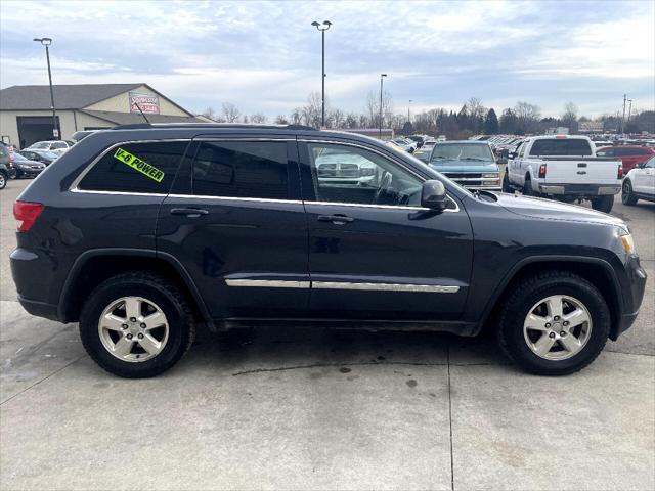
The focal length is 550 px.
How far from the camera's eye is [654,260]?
7.79 metres

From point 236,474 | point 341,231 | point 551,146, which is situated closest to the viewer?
point 236,474

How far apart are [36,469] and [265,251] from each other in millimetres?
1848

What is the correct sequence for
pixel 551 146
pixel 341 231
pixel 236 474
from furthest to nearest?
1. pixel 551 146
2. pixel 341 231
3. pixel 236 474

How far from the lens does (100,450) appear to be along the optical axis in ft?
10.2

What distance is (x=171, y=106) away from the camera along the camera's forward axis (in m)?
73.4

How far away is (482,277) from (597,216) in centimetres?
105

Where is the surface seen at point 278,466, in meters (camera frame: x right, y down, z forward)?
(-0.26, 1.20, 2.96)

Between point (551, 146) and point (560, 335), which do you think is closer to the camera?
point (560, 335)

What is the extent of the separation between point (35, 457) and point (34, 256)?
1465 mm

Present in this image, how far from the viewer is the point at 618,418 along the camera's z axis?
11.3 feet

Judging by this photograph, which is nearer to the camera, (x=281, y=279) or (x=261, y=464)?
(x=261, y=464)

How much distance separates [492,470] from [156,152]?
2986 millimetres

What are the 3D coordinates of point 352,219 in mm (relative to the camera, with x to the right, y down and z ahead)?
(174, -181, 3789)

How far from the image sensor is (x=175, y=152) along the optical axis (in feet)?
12.8

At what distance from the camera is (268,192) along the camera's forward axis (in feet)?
12.6

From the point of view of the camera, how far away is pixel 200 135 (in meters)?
3.92

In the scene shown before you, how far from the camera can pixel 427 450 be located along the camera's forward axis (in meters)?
3.11

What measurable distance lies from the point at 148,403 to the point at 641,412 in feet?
10.6

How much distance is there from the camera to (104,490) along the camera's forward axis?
2.77m

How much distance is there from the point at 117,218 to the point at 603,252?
3425 millimetres

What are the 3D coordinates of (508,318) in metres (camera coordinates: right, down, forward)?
(1.31, 0.53, 3.95)

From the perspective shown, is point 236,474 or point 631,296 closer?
point 236,474
